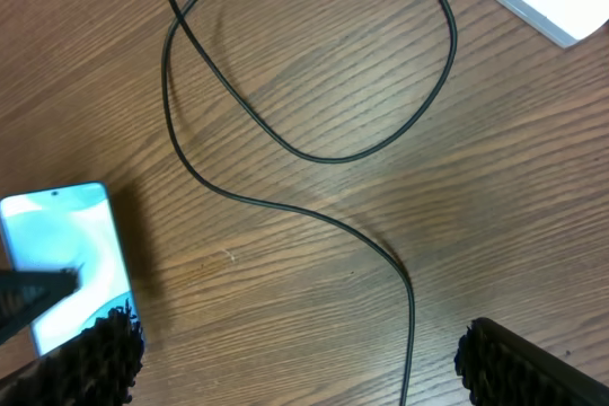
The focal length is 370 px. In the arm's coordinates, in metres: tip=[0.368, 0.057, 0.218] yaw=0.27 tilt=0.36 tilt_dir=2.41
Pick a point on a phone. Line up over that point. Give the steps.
Phone: at (55, 221)
Going straight down, the gripper lands at: (363, 208)
Error right in the picture ≈ -0.244 m
Error up in the picture ≈ -0.007 m
Picture right, in the arm's axes = (cos(yaw), sin(yaw)) = (cos(0.27), sin(0.27)) = (0.964, 0.267)
Picture up, in the arm's axes = (-sin(yaw), cos(yaw)) = (-0.267, 0.964)
Move = error right × picture right + error up × picture up = -0.244 × (0.964, 0.267) + (-0.007) × (-0.267, 0.964) = (-0.233, -0.072) m
New position = tip + move = (0.368, 0.057) + (-0.233, -0.072) = (0.135, -0.015) m
Length of the move = √((-0.233)² + (-0.072)²) = 0.244 m
Lined up before moving (within 0.02 m)? 0.244 ≥ 0.02, so no
